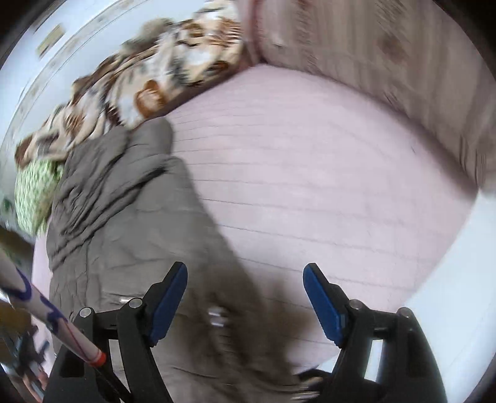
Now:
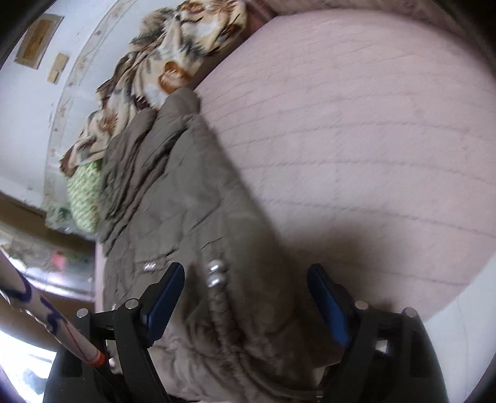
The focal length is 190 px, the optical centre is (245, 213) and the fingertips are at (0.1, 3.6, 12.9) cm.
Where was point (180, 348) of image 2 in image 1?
[174, 374]
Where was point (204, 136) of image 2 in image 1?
[188, 188]
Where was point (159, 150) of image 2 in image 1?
[133, 182]
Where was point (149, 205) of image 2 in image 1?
[120, 237]
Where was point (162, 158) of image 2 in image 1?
[134, 190]
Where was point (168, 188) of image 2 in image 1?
[148, 229]
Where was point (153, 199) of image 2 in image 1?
[124, 232]
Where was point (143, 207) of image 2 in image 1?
[111, 236]
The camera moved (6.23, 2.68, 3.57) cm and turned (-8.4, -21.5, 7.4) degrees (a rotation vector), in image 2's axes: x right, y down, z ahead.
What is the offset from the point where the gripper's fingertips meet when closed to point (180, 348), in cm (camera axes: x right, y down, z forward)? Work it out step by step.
In image 1: (174, 374)
Lens distortion: significant, but it mostly cancels in the depth
Corrected for the turn = (174, 374) rotated by (8.4, 21.5, -7.4) degrees = (268, 328)
Shift in x = 268 - 180 = 88 px
Pixels from centre = 268 - 245 = 23 px
Depth = (focal length · move right - pixels from centre · move ahead) / shift = (190 · 6.23 - 23 · 3.57) / 88 = (1183.7 - 82.11) / 88 = 1101.59 / 88 = 12.5 cm
Right of the camera ≈ -5.6 cm
Down from the camera ≈ 11.5 cm
Offset = (right, down, depth) - fingertips = (-5.6, 11.5, 12.5) - (0.1, 3.6, 12.9) = (-5.7, 7.9, -0.4) cm
Is that point where the fingertips would close? no
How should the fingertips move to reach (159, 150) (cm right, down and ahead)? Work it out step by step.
In image 1: (133, 182)
Lens distortion: too large to triangulate
Depth ≈ 29.2 cm
Right of the camera ≈ -14.9 cm
Down from the camera ≈ -10.9 cm
Offset = (right, down, depth) - fingertips = (-14.9, -10.9, 29.2) - (0.1, 3.6, 12.9) = (-15.0, -14.5, 16.3) cm
Is that point where the fingertips would close? no
